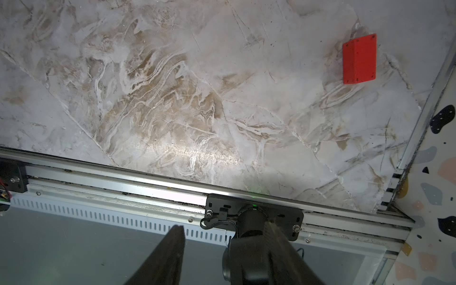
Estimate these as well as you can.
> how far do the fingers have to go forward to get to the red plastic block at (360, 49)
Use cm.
19.7
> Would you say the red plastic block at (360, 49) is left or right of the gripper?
right
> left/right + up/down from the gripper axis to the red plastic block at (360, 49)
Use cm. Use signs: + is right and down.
[19.0, -9.6]
